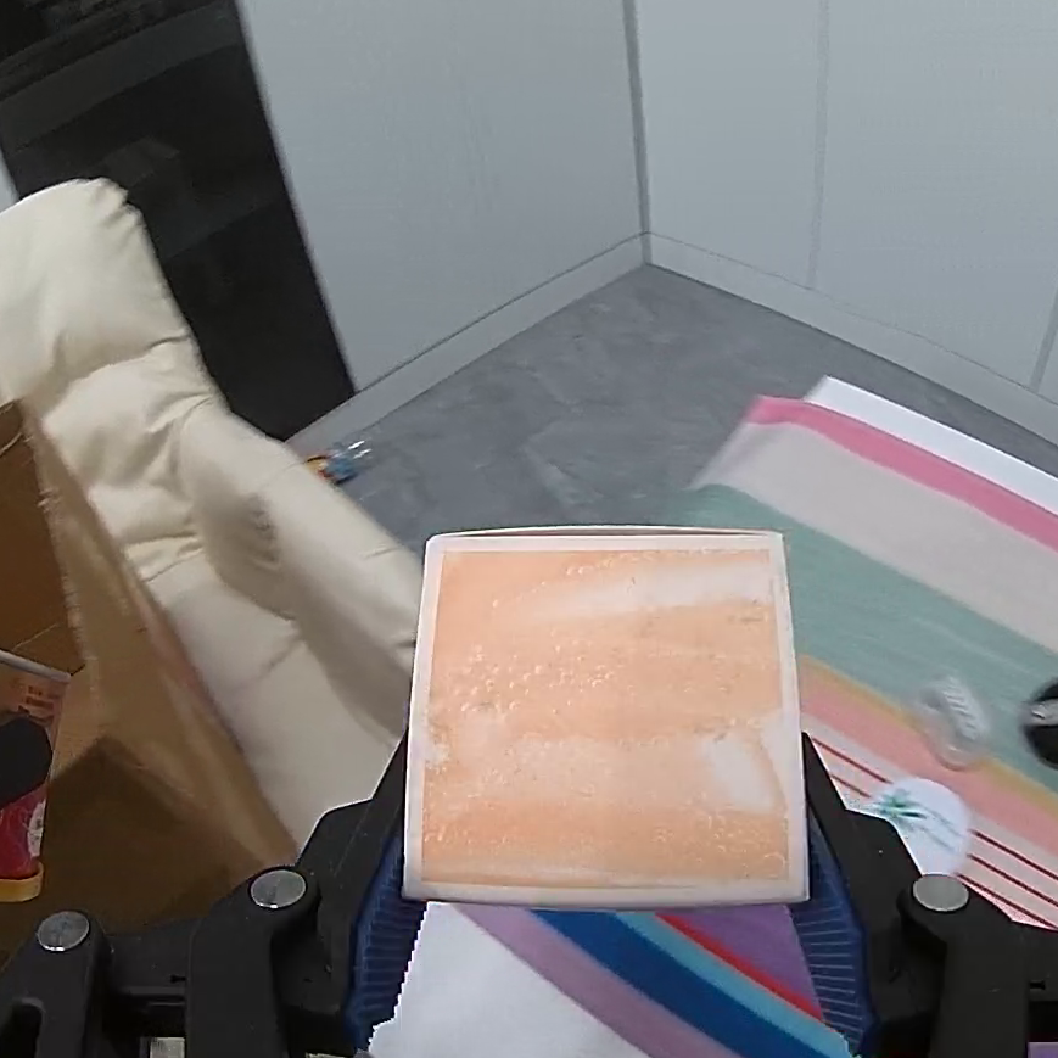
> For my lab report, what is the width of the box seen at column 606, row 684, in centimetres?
Approximately 4.9 centimetres.
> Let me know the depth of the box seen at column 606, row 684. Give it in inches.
Approximately 3.7 inches.
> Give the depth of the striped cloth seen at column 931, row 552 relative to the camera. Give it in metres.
Approximately 0.438 metres.
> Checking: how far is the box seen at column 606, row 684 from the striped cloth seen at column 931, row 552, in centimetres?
Approximately 40.3 centimetres.
